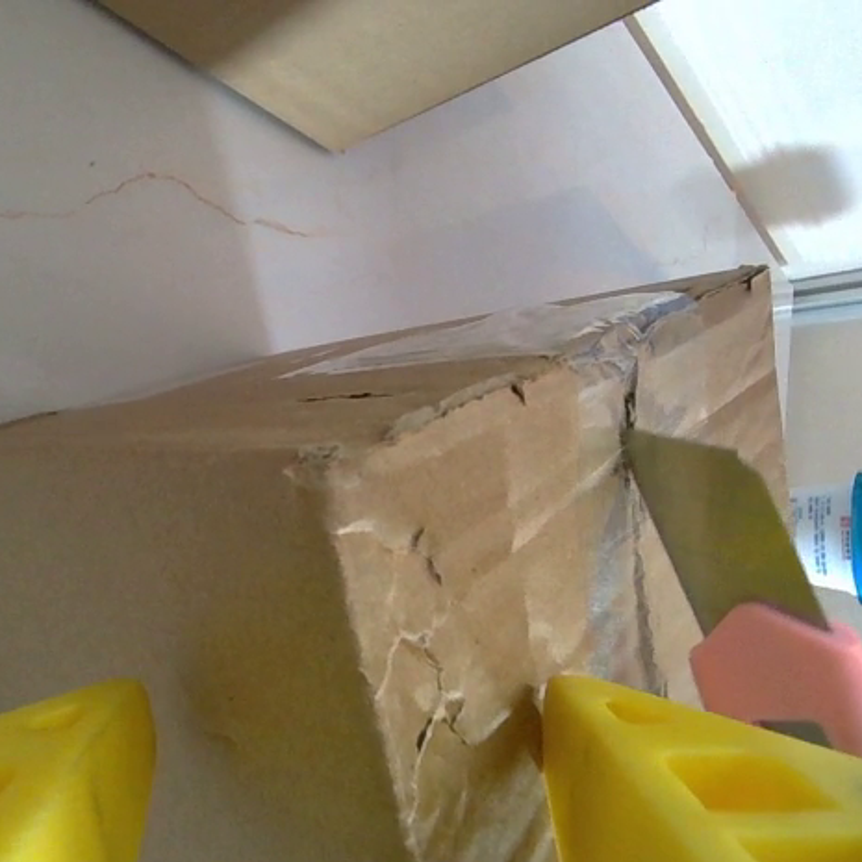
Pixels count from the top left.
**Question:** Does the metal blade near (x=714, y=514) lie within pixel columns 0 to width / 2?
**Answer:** no

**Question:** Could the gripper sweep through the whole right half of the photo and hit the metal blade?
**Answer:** yes

